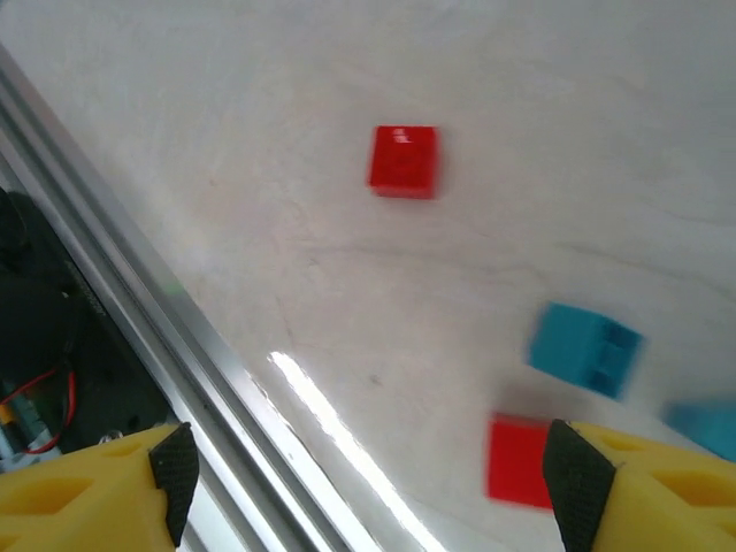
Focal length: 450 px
Would the left-right distance between the red brick at pixel <403, 161> and the metal rail at pixel <128, 312> start shrinking if the red brick at pixel <403, 161> rolled toward the left of the picture?
A: no
B: yes

B

Moving the center of a region of interest from the red brick at pixel <403, 161> over to the blue brick at pixel <585, 349>, is the horizontal move to the right or left?
A: right
B: left

A

Would nudging the metal rail at pixel <128, 312> rightward in the camera's view give it more room from the blue brick at pixel <585, 349>?
A: yes
B: no

B

When a scanner sweeps this picture from top to bottom, does it reach the red brick at pixel <403, 161> earlier than the metal rail at pixel <128, 312>?
A: yes
B: no

A

If this photo were converted to a disparity image with closer points shown lighter, which would be lighter, the blue brick at pixel <585, 349> or the metal rail at pixel <128, 312>?
A: the blue brick
B: the metal rail

A

If a waterline drawn on the image rose steadily from its bottom edge, which of the red brick at pixel <403, 161> or the blue brick at pixel <585, 349> would it reach last?
A: the blue brick
B: the red brick

B

